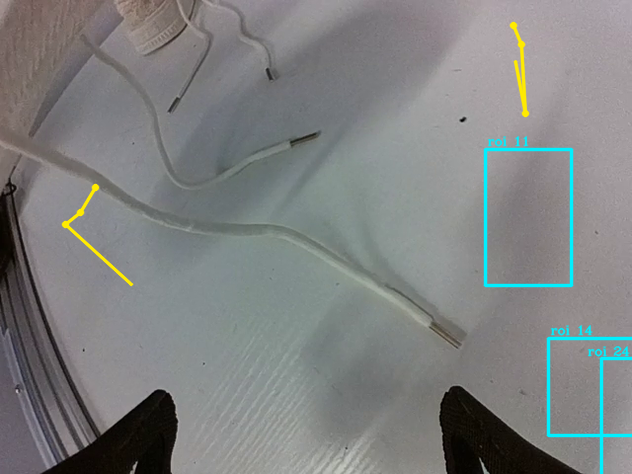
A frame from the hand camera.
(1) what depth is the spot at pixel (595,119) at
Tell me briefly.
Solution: Roughly 15.0 cm from the viewpoint.
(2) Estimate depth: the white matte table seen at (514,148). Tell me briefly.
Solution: Somewhere near 16.7 cm.
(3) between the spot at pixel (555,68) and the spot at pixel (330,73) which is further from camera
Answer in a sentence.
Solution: The spot at pixel (330,73) sits farther back.
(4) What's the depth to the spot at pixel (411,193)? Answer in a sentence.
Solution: It's roughly 18.2 cm from the lens.
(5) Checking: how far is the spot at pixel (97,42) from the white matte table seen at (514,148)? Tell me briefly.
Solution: About 68.4 cm.
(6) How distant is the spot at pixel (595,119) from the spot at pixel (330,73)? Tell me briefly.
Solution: ~18.9 cm
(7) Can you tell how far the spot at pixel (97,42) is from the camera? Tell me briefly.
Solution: Estimated at 48.2 cm.
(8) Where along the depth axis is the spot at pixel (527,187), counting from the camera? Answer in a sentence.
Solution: It's roughly 15.8 cm from the lens.
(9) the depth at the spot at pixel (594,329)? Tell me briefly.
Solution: Somewhere near 12.3 cm.
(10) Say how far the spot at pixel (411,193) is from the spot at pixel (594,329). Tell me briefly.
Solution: Around 12.5 cm.
